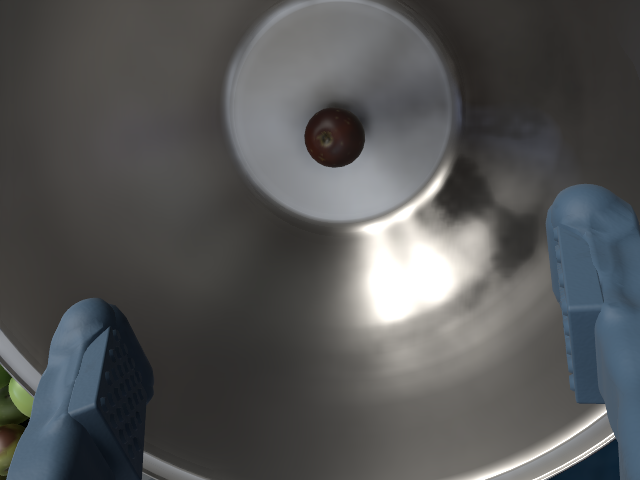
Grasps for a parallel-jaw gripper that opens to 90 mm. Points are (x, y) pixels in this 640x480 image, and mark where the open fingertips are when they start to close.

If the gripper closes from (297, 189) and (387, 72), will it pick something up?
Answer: Yes

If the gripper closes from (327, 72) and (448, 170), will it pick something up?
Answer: No

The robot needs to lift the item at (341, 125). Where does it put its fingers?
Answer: [[292, 105], [382, 158]]

